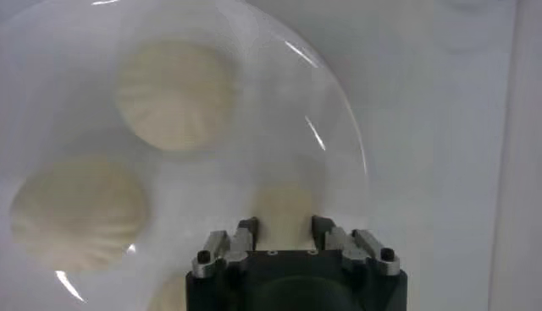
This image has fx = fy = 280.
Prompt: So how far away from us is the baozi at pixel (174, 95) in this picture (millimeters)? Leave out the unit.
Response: 214

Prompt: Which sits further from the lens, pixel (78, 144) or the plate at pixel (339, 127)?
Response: plate at pixel (339, 127)

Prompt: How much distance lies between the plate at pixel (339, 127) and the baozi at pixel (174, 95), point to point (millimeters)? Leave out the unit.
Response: 137

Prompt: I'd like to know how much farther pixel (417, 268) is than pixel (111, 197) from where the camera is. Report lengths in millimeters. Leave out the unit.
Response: 103

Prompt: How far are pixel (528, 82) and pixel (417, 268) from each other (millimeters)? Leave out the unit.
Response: 251

